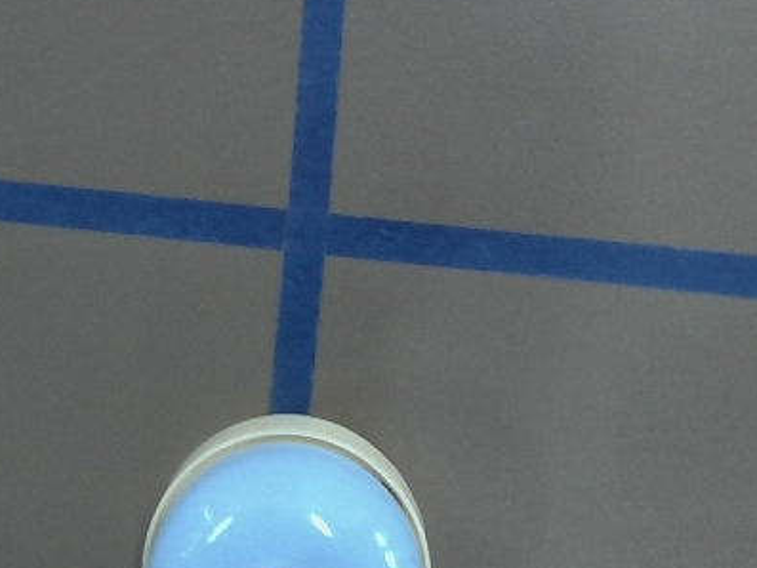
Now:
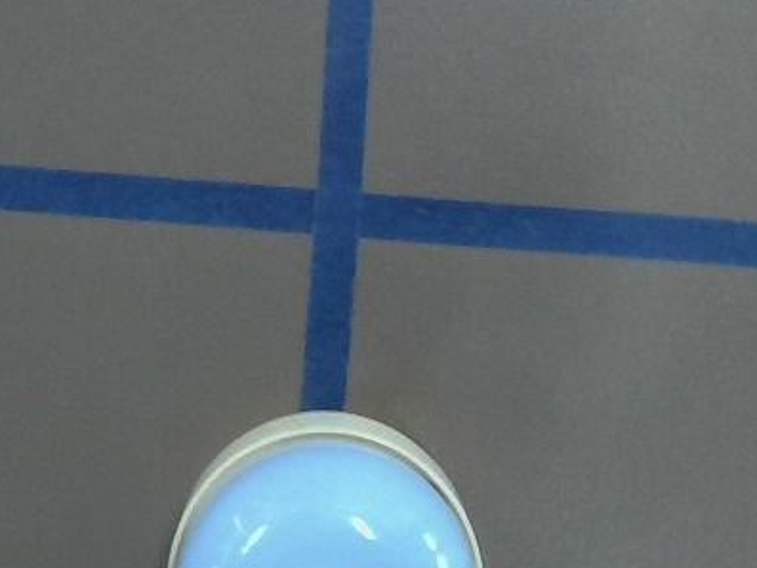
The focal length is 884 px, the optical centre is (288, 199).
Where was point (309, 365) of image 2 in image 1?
[278, 371]
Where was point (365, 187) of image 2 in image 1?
[332, 208]
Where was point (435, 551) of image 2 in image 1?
[385, 548]
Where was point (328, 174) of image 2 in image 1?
[299, 195]
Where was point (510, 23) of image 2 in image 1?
[470, 59]
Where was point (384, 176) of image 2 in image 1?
[350, 198]
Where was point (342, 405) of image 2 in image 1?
[307, 409]
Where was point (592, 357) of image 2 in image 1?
[539, 371]
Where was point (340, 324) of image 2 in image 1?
[307, 335]
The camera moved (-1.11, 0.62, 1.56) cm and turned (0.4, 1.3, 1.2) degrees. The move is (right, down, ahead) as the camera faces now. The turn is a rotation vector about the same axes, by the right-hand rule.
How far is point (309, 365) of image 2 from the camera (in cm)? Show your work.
Match in image 1: (278, 371)
Lens distortion: small
Corrected for the turn = (278, 371) rotated by (-0.4, -1.3, -1.2) degrees = (262, 378)
Parallax in x = 262 - 309 = -47 px
Pixels from centre = 262 - 288 = -26 px
Depth = (focal length · move right - pixels from centre · move ahead) / parallax = (884 · (-1.11) - (-26) · 1.56) / (-47) = (-981.24 - (-40.56)) / (-47) = -940.68 / (-47) = 20.0 cm
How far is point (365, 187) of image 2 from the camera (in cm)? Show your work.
Match in image 1: (332, 208)
Lens distortion: small
Corrected for the turn = (332, 208) rotated by (-0.4, -1.3, -1.2) degrees = (312, 213)
Parallax in x = 312 - 365 = -53 px
Pixels from centre = 312 - 288 = 24 px
Depth = (focal length · move right - pixels from centre · move ahead) / parallax = (884 · (-1.11) - 24 · 1.56) / (-53) = (-981.24 - 37.44) / (-53) = -1018.68 / (-53) = 19.2 cm
